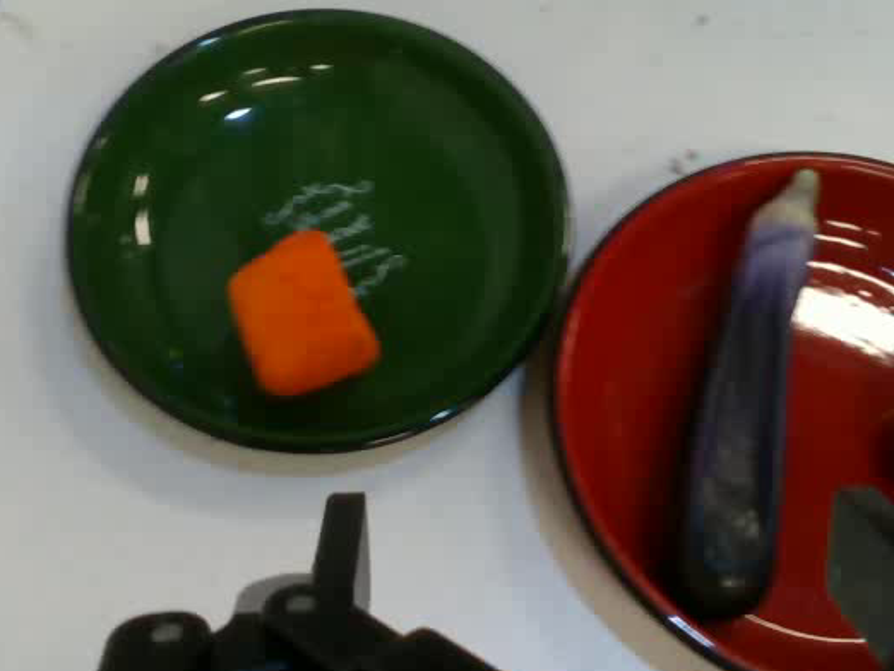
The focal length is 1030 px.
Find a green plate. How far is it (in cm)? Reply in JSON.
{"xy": [420, 120], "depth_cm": 51.4}
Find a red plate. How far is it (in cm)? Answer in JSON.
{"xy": [608, 360], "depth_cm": 46.1}
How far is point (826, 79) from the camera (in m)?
0.544
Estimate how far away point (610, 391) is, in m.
0.459
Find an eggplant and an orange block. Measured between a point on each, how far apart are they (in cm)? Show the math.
Eggplant: at (745, 427), depth ≈ 42.5 cm
Orange block: at (302, 315), depth ≈ 41.9 cm
Offset in the image plane ≈ 18.6 cm
Depth offset = 42.5 − 41.9 = 0.6 cm
Distance = √(offset in the image plane² + depth offset²) = √(18.6² + 0.6²) = 18.6 cm
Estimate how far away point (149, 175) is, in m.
0.494
